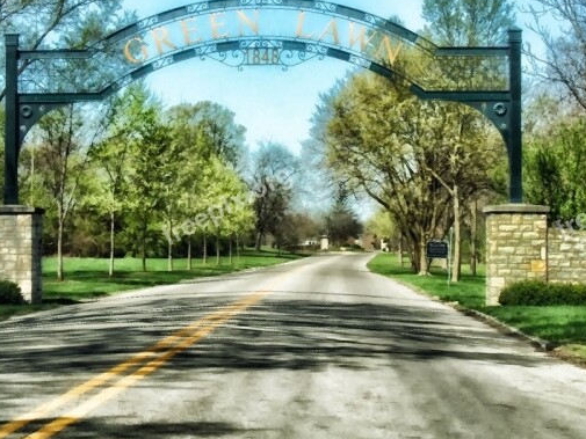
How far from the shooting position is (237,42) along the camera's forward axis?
2659 cm

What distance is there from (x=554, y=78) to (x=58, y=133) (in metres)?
20.2

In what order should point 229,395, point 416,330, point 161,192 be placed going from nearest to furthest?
point 229,395
point 416,330
point 161,192

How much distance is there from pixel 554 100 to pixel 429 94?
73.2 ft

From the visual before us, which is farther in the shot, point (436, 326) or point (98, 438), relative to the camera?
point (436, 326)

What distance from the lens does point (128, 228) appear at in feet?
152

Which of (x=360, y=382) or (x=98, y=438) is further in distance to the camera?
(x=360, y=382)

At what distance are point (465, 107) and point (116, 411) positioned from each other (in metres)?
37.2

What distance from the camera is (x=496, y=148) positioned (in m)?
44.5

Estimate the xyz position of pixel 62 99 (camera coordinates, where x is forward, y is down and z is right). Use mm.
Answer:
(25470, -3291, -6297)

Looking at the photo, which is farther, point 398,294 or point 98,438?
point 398,294

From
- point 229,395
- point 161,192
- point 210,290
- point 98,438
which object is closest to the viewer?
point 98,438

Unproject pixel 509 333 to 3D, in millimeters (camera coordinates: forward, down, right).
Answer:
(16643, 2001, 3810)

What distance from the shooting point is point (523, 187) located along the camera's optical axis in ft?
107

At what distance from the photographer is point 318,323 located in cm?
1625

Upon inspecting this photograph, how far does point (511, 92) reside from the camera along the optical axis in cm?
2503

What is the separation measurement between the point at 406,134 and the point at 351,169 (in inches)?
220

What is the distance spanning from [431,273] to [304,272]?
26.6 ft

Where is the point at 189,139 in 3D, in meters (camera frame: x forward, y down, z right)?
(62.19, -5.30, -6.85)

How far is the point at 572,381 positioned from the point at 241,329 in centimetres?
591

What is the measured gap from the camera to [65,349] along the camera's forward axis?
452 inches

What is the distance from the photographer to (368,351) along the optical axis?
38.7 feet

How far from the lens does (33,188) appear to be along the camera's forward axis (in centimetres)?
4198
